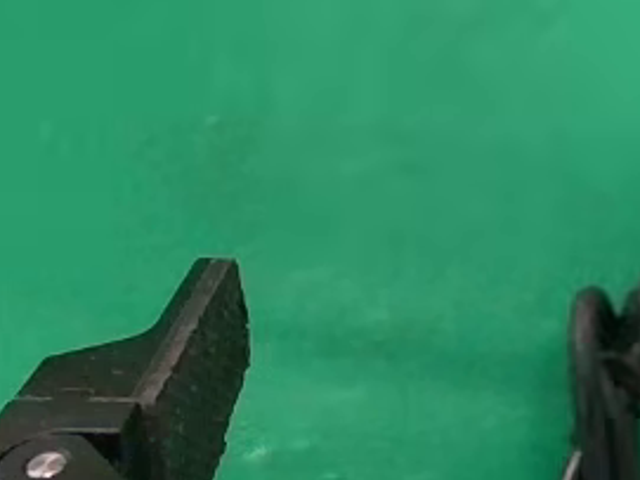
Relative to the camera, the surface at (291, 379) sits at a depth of 27.4 centimeters.
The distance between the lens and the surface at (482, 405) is 26.6 centimeters.
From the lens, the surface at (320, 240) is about 27.5 centimeters away.
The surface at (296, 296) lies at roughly 27.5 centimeters from the camera.
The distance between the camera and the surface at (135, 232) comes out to 28.0 centimeters.
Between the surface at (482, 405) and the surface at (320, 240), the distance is 6.1 centimeters.
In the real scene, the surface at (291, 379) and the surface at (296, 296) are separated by 2.2 centimeters, point to point.
